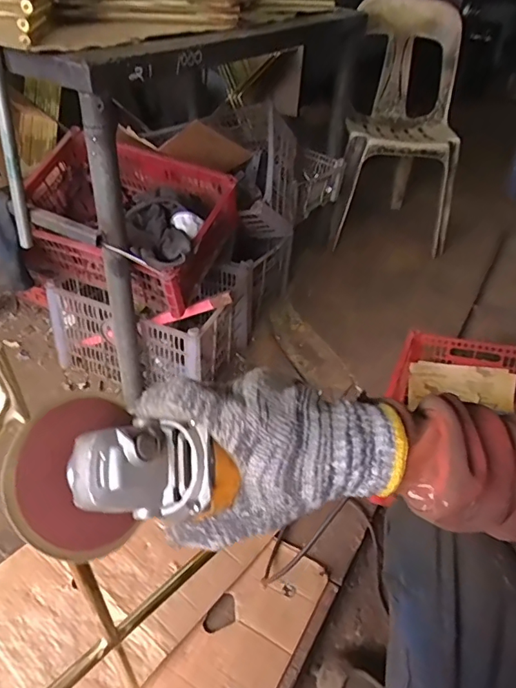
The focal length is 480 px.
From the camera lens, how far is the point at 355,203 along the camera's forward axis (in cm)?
162.2

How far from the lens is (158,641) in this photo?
735 millimetres

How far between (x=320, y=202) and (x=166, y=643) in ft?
3.783

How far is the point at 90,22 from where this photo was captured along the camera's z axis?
86.1cm

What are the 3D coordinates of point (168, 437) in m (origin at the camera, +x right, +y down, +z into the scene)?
(-0.058, 0.060, 0.308)

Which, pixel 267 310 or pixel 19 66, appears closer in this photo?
pixel 19 66

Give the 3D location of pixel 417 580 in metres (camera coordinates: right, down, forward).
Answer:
(0.172, 0.255, 0.521)

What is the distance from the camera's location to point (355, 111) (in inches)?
62.60

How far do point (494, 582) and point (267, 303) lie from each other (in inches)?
37.52

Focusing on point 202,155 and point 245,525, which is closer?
point 245,525

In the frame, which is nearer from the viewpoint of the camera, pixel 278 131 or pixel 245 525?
pixel 245 525

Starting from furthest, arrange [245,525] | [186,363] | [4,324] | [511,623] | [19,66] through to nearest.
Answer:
1. [4,324]
2. [186,363]
3. [19,66]
4. [511,623]
5. [245,525]

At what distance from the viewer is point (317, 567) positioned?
83.8cm

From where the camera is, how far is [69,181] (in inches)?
42.25

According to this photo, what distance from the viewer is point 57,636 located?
28.82 inches

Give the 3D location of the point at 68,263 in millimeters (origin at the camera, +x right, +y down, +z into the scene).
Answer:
(-406, -173, 1029)

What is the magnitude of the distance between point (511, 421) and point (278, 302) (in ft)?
3.485

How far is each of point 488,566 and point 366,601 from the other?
0.402 metres

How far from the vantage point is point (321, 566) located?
84.1 centimetres

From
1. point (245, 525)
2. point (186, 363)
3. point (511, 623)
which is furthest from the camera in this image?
point (186, 363)

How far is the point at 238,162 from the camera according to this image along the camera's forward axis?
119.9 centimetres

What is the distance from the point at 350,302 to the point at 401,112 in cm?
67.4

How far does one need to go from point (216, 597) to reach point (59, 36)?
977 millimetres
